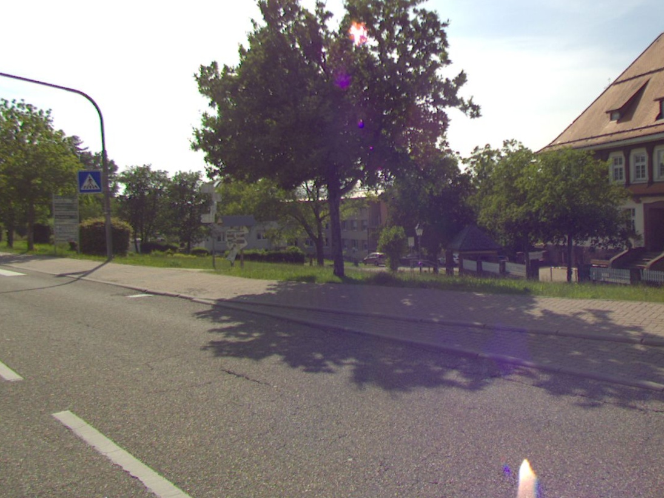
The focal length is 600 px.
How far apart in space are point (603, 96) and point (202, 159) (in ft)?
133

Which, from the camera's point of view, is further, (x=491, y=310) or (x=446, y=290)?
(x=446, y=290)

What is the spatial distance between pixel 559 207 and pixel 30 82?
22972 mm

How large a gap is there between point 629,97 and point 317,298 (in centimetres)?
3773

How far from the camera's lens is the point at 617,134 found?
128 ft

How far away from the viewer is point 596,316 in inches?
309

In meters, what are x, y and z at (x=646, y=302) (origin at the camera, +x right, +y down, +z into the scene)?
(4.53, 0.77, 8.34)

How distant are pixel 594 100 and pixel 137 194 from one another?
40.4 m

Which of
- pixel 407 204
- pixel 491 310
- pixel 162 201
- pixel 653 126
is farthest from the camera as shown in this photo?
pixel 162 201

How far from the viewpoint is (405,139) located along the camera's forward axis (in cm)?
1106

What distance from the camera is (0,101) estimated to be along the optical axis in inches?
2042

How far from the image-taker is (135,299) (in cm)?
1313

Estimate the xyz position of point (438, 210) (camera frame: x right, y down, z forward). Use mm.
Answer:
(8872, -3144, 49621)

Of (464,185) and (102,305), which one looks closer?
(102,305)

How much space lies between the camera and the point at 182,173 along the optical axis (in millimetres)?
57509

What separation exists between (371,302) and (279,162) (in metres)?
4.88

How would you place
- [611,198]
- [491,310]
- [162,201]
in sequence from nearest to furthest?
[491,310] < [611,198] < [162,201]

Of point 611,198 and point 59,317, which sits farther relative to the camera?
point 611,198

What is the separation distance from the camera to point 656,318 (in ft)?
24.6

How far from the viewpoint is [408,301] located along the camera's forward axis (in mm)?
10160

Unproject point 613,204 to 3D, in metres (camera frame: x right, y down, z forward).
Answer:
(14.95, -2.29, 30.62)

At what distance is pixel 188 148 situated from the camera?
13873mm

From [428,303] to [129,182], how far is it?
52.8 m
